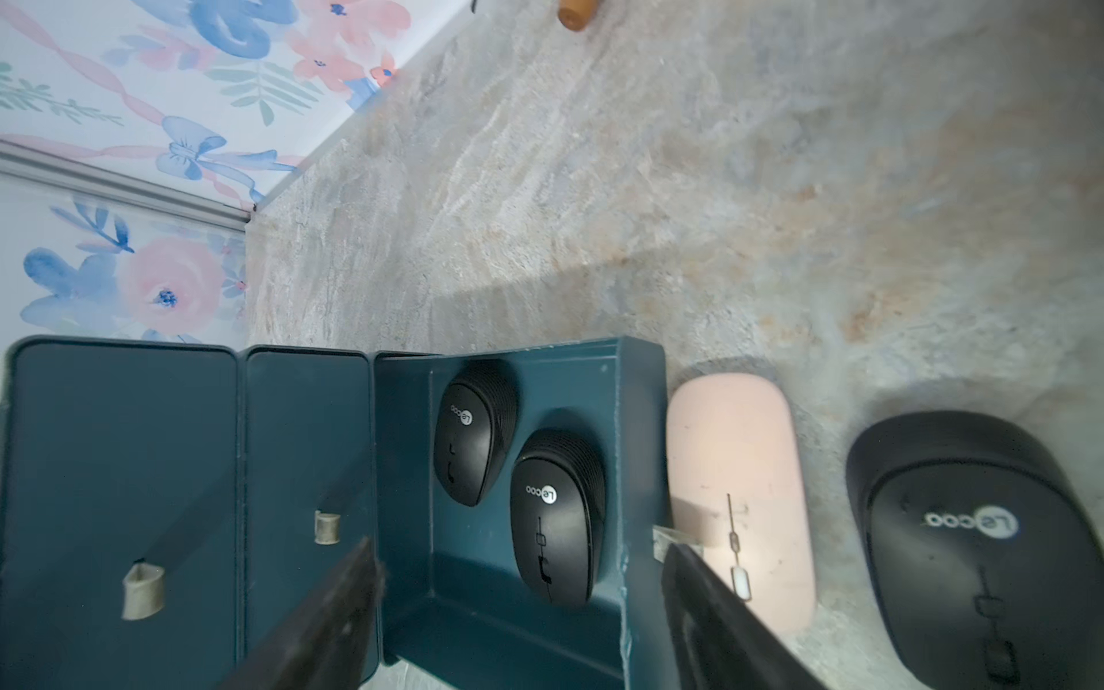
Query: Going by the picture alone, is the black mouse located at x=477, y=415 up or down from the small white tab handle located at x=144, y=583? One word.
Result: up
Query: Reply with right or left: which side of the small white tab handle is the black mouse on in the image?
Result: right
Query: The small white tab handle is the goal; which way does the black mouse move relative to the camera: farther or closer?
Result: closer
